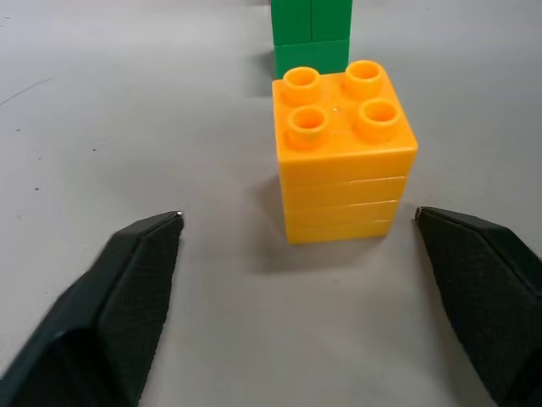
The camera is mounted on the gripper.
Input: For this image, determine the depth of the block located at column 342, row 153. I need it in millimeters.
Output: 73 millimeters
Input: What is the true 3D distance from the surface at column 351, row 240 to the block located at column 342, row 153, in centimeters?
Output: 3.4 centimeters
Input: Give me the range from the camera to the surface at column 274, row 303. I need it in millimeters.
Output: 88 millimeters
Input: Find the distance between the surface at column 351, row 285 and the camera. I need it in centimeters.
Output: 8.9 centimeters
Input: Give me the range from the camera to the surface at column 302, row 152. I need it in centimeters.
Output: 7.4 centimeters
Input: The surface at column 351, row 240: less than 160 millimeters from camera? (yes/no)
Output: Yes
